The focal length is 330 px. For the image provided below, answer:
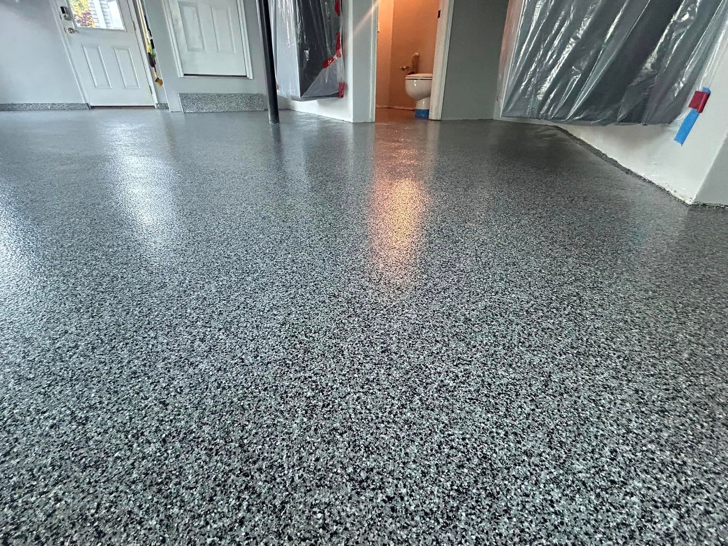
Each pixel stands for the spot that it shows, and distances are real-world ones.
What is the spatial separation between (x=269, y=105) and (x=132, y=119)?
1681mm

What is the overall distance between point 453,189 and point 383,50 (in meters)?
5.21

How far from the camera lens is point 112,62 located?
475cm

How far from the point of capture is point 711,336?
53cm

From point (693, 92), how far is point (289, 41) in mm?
2884

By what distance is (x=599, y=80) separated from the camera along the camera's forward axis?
121 cm

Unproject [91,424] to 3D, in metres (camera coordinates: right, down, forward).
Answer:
(-0.31, 0.17, 0.37)

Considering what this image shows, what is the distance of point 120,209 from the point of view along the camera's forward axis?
104 cm

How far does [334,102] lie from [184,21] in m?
2.23

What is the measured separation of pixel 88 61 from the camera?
15.0ft

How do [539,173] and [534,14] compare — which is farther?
[539,173]

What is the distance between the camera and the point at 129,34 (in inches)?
186

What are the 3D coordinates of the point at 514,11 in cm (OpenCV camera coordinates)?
(66, -115, 145)

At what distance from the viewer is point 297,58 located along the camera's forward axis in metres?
2.85

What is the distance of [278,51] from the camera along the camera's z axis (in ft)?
10.3

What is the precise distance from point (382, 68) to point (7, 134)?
15.9 ft

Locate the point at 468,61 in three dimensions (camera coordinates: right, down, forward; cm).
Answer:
(123, -251, 392)

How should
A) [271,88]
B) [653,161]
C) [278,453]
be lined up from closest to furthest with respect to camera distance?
[278,453] → [653,161] → [271,88]

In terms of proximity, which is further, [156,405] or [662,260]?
[662,260]

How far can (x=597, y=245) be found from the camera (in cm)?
85

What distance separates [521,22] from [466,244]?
1074 millimetres

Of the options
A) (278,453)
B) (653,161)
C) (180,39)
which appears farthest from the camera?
(180,39)

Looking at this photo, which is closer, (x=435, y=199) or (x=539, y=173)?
(x=435, y=199)
